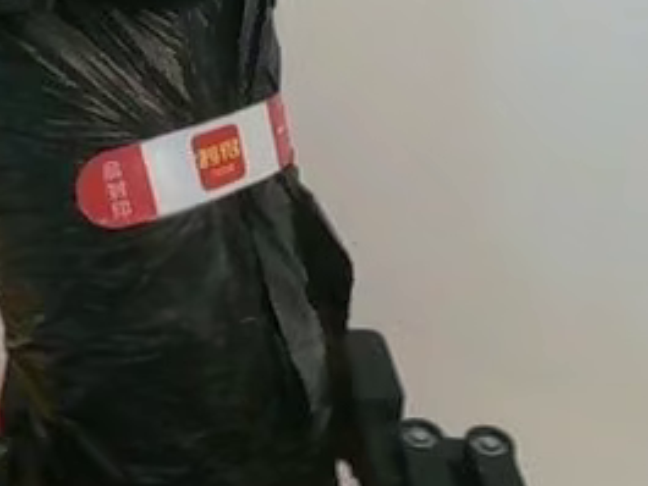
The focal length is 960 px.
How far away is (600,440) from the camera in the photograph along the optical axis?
347 millimetres

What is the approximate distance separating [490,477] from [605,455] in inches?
8.34

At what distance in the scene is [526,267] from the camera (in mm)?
332

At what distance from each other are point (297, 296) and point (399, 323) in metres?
0.208

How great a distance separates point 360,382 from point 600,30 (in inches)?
7.02

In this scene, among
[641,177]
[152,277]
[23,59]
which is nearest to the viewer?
[23,59]

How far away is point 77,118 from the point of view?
0.113m

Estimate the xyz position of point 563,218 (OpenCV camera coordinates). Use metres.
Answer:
(0.075, -0.009, 0.322)

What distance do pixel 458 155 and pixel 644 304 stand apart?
0.241 ft

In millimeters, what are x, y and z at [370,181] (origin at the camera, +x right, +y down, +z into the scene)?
(15, -22, 339)

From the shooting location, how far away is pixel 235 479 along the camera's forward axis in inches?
5.97

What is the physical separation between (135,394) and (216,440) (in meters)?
0.014

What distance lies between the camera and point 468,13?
12.09 inches

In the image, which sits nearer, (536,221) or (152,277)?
(152,277)

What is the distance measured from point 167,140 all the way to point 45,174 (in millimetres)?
18

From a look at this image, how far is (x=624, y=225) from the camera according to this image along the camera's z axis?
31.7cm

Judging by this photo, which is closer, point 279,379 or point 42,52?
point 42,52

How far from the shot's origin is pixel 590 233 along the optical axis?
12.64 inches

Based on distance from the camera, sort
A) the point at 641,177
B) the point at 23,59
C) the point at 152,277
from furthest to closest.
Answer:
the point at 641,177, the point at 152,277, the point at 23,59

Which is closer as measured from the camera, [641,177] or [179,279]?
[179,279]

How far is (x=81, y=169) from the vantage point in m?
0.130

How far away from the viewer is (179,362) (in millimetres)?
142

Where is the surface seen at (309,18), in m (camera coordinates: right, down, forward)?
(-0.005, -0.076, 0.324)
